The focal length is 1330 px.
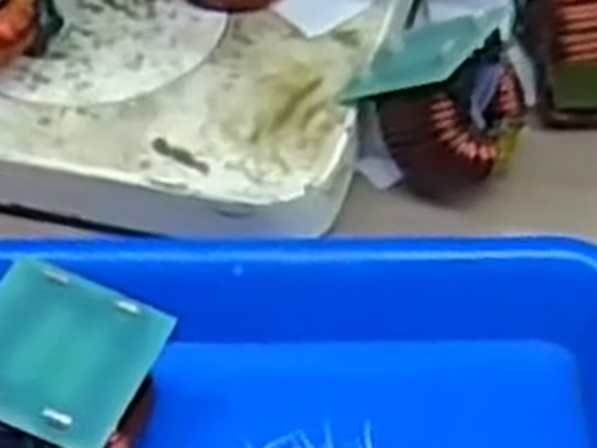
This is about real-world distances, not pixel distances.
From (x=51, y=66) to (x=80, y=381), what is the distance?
14.4 cm

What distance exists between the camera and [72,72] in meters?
0.453

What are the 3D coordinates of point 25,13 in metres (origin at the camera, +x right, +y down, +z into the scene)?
(-0.085, -0.066, 0.441)

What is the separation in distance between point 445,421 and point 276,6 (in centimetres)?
16.4

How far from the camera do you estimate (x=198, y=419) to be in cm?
39.0

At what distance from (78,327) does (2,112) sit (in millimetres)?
110

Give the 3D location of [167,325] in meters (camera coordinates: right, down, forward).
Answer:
(-0.034, 0.027, 0.361)

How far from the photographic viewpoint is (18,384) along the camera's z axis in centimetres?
34.1

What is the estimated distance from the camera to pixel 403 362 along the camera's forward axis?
403 millimetres

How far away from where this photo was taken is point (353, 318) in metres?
0.402

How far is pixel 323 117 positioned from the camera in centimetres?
43.6

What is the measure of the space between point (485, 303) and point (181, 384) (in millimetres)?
94

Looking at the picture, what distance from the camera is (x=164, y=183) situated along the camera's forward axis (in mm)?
419

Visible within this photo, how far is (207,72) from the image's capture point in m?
0.453

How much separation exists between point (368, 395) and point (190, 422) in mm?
53

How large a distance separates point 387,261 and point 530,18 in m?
0.124

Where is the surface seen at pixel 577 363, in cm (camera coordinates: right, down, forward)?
(8.3, 4.2, 38.9)

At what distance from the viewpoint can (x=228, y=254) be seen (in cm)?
39.4
